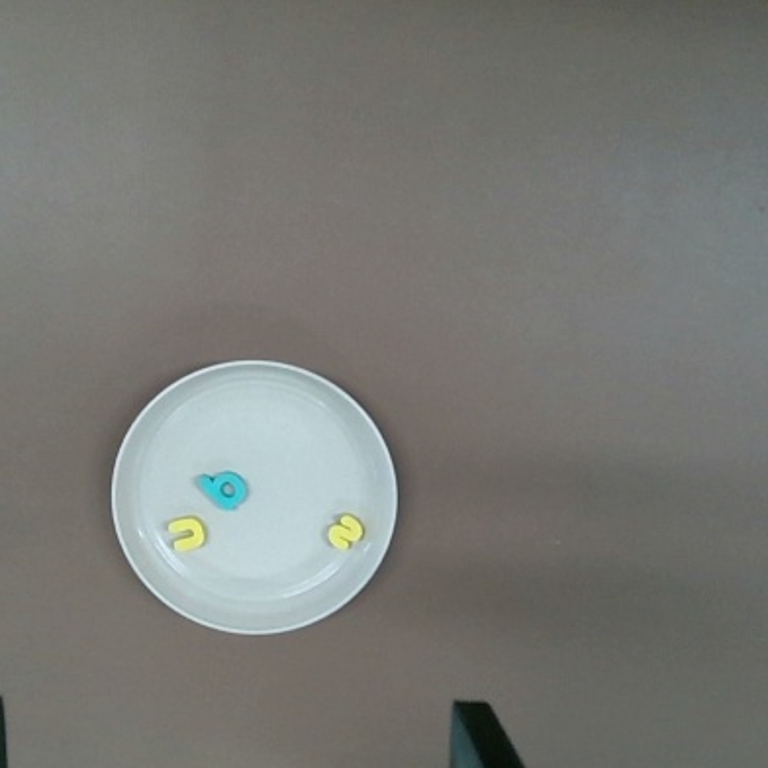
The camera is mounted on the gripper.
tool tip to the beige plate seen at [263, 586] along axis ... 392 millimeters.
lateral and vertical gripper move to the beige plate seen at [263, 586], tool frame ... Left by 2 millimeters; down by 94 millimeters.
